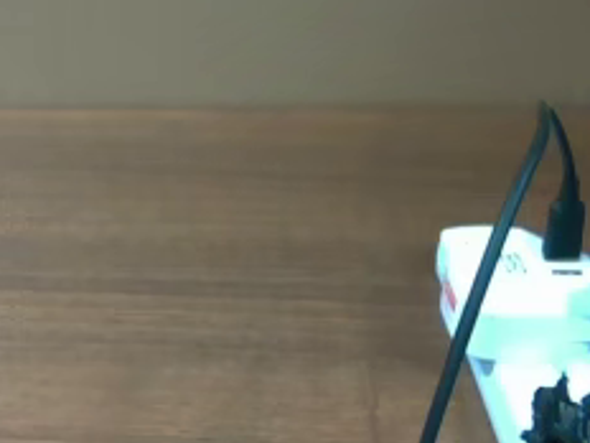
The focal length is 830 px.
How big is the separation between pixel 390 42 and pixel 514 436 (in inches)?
13.80

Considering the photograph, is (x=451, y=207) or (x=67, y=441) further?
(x=451, y=207)

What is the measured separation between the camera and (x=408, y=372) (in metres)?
0.388

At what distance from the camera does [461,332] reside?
1.212 ft

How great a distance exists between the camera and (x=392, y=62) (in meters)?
0.628

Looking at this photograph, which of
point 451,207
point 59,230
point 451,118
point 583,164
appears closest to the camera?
point 59,230

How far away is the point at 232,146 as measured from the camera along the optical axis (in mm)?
573

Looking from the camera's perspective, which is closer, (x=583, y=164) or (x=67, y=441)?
(x=67, y=441)

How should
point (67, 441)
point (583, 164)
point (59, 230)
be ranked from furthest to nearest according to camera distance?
point (583, 164) → point (59, 230) → point (67, 441)

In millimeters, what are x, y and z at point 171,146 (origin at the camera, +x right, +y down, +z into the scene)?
(-86, -52, 569)

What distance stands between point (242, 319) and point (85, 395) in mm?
88

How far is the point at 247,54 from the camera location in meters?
0.613

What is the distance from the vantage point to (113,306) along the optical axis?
0.414 meters

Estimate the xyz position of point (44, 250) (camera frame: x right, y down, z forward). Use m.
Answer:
(-0.140, 0.017, 0.453)

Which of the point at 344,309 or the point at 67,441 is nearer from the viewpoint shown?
the point at 67,441

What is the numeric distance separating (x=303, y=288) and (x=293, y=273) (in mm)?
14

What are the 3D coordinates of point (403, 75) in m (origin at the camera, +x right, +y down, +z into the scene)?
(0.081, -0.112, 0.635)

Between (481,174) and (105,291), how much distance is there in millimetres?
264

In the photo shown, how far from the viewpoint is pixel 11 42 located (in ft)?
1.928

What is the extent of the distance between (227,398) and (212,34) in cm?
32.0

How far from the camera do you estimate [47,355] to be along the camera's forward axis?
1.252ft

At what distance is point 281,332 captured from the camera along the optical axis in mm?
406

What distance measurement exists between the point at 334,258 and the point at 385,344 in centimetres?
7.2
